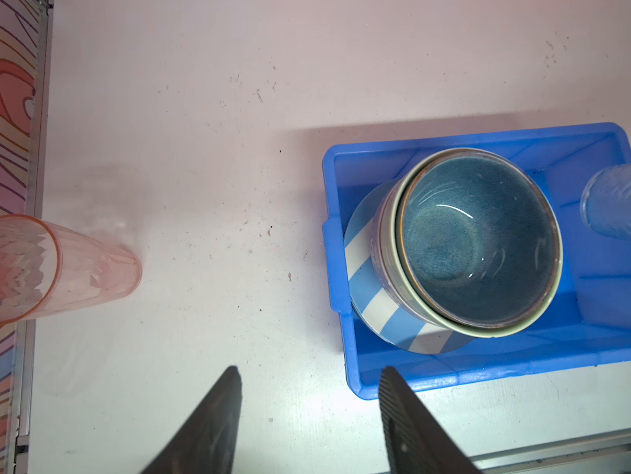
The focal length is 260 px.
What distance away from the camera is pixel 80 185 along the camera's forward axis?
1.188ft

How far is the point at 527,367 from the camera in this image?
0.27 metres

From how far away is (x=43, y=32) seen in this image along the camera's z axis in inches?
17.01

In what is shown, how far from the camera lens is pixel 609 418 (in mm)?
359

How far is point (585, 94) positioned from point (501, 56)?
14.9 cm

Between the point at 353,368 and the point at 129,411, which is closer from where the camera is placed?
the point at 353,368

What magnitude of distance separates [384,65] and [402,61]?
30mm

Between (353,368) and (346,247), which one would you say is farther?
(346,247)

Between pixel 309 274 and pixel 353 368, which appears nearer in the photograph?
pixel 353 368

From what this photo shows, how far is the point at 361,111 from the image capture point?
0.41 metres

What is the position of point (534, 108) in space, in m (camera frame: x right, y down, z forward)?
(0.353, -0.194, 0.430)

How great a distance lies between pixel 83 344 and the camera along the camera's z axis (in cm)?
33.2

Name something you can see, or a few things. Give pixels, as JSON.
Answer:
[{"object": "pink tumbler", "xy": [44, 271]}]

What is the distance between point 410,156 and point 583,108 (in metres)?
0.36

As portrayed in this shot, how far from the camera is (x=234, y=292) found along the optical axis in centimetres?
35.3

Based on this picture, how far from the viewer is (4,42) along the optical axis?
386mm

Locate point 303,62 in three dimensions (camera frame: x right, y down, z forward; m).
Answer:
(-0.018, -0.258, 0.416)

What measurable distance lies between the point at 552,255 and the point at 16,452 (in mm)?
621
